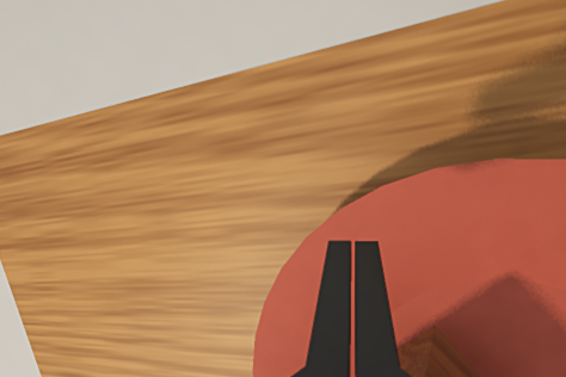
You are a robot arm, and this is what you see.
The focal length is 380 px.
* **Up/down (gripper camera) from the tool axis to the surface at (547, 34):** up
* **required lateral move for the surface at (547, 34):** right
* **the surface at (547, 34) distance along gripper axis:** 54 mm
